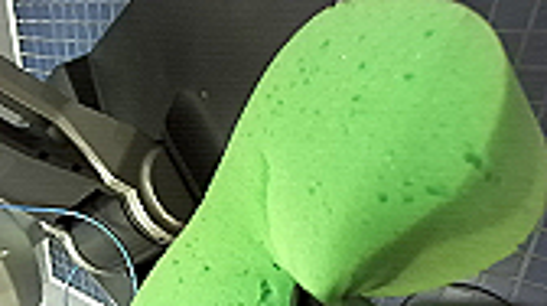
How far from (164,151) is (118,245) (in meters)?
0.113

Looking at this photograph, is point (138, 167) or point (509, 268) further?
point (509, 268)

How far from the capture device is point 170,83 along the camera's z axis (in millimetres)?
372

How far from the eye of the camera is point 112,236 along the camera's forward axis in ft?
0.997

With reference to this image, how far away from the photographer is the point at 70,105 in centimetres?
28.8

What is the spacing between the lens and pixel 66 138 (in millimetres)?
281

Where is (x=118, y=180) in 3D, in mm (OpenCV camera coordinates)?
(-146, 25, 281)

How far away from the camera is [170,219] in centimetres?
29.6

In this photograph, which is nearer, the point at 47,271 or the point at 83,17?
the point at 83,17

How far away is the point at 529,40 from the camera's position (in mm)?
457

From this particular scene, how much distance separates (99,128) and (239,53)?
0.547 feet

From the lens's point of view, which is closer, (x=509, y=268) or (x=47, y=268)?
(x=509, y=268)

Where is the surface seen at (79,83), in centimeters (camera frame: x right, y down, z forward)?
(-31.3, -12.2, 47.6)

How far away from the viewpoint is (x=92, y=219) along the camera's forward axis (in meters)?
0.308

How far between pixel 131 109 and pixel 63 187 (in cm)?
17.6

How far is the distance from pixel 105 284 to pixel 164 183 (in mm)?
305

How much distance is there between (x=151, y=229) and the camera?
0.291m

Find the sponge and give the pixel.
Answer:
(366,164)
